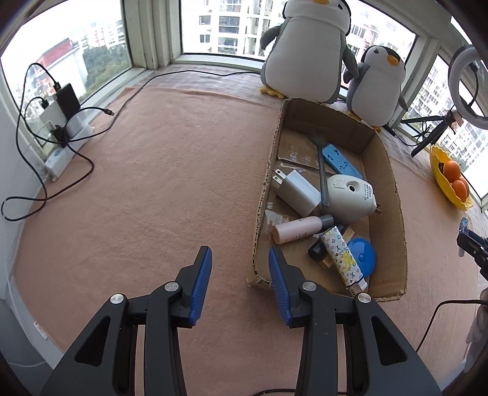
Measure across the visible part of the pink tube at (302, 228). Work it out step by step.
Actual size: about 2.0 cm
Edges: (300, 218), (305, 237)
Apparent size = sqrt((305 - 300)^2 + (237 - 218)^2) = 20 px
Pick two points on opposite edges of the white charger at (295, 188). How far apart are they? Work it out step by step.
Actual size: about 3.5 cm
Edges: (284, 201), (305, 178)
Apparent size = sqrt((305 - 284)^2 + (201 - 178)^2) = 31 px
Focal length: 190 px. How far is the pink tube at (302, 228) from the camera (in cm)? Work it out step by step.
Distance from the camera = focal length * actual size / apparent size = 190 * 2.0 / 20 = 19.0 cm
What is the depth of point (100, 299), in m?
0.148
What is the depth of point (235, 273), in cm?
18.3
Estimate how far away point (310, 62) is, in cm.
27.0
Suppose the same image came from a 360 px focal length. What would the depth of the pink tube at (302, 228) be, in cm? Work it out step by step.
Distance from the camera = focal length * actual size / apparent size = 360 * 2.0 / 20 = 36.0 cm
